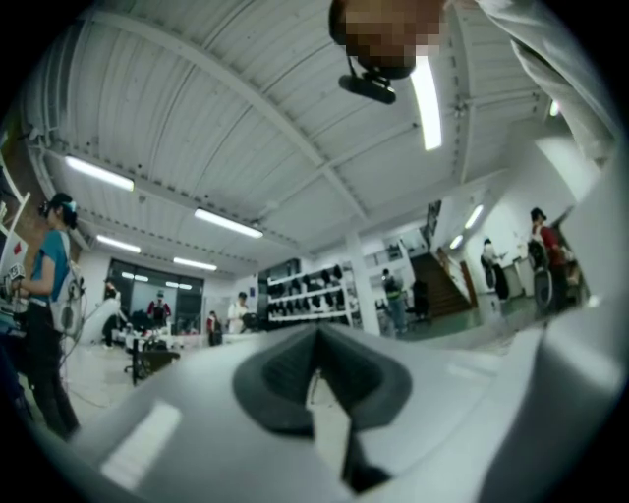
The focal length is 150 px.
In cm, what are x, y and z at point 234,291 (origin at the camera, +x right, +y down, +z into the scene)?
(-299.1, 148.5, 499.9)

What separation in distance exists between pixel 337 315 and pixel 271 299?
1.64 m

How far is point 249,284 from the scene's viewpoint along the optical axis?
547.8cm

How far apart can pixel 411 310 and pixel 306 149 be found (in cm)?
387.5

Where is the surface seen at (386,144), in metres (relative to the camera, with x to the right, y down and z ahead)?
(0.931, -1.388, 1.568)

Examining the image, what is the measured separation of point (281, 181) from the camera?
1.99 metres

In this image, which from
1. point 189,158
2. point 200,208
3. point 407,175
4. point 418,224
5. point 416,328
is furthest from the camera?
point 418,224

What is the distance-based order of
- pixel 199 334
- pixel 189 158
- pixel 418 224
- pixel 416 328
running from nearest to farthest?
pixel 189 158 < pixel 416 328 < pixel 199 334 < pixel 418 224

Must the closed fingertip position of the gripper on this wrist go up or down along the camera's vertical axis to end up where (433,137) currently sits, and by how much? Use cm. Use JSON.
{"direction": "up", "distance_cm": 121.3}

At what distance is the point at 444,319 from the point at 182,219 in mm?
6396

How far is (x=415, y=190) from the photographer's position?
2.39 m

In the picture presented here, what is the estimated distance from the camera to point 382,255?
782.5cm

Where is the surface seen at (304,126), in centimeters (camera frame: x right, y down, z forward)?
(-11.7, -134.8, 130.7)

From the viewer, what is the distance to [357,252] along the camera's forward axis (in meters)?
2.86

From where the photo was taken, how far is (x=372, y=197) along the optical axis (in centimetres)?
253.4

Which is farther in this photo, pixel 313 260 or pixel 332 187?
pixel 313 260

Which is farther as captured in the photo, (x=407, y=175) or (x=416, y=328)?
(x=416, y=328)

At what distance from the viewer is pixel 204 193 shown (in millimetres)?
1869

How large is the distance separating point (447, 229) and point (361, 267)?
12.654 ft

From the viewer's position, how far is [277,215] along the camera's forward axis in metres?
2.70

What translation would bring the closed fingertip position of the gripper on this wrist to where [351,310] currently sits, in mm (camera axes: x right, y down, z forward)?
(558, 879, 2072)

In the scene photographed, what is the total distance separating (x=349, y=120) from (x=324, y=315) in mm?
2719

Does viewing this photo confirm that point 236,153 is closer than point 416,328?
Yes

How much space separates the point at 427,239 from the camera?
20.527 feet

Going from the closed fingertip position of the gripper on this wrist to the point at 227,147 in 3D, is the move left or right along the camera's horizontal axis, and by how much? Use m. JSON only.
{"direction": "left", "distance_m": 1.027}

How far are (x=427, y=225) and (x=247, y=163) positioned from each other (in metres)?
7.41

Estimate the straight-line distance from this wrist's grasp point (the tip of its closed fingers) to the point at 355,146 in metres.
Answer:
1.87
